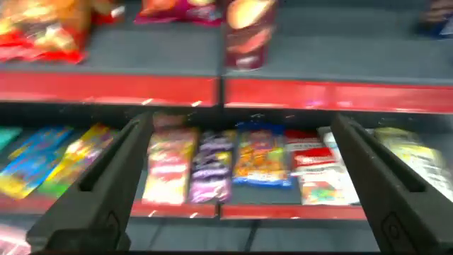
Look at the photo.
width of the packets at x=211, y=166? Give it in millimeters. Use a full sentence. Measured across, the packets at x=211, y=166 comes to 117mm.
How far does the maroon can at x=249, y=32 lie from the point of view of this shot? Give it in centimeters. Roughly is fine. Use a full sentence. The maroon can at x=249, y=32 sits 30cm from the camera.
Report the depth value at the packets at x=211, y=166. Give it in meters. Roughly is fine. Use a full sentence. From the viewpoint of this photo, the packets at x=211, y=166 is 0.69m away.
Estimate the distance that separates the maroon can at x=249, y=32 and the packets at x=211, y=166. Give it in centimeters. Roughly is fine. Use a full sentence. The packets at x=211, y=166 lies at a distance from the maroon can at x=249, y=32 of about 46cm.
